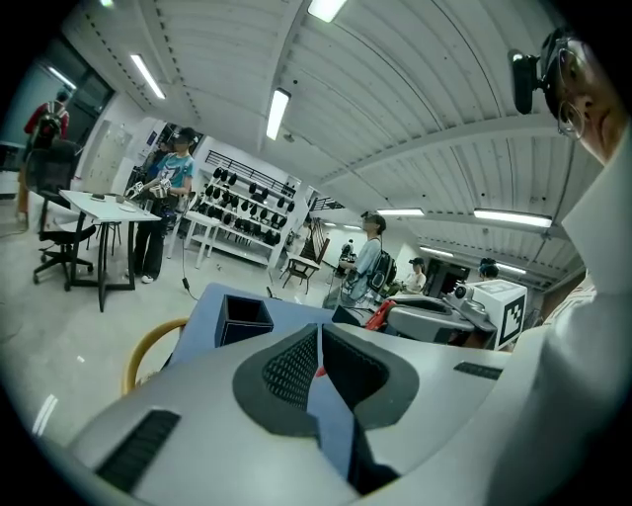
In this photo, of pixel (414, 243) and pixel (228, 275), the more distant one is pixel (414, 243).
distance from pixel (250, 124) to pixel (414, 243) is roughly 5.51 m
Measured from the camera, pixel (250, 124) is 2.30 m away.
For pixel (256, 167) versus pixel (403, 206), the deeper object is pixel (256, 167).
